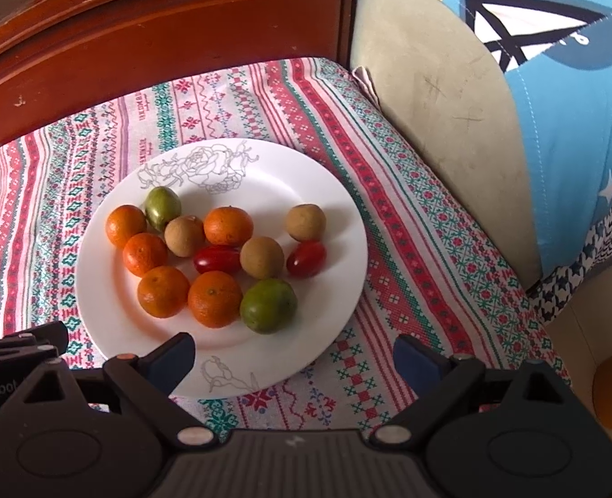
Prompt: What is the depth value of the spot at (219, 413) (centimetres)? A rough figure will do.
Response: 18 centimetres

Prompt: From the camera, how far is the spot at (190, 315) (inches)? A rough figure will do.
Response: 8 inches

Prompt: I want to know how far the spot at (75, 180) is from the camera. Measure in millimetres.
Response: 265 millimetres

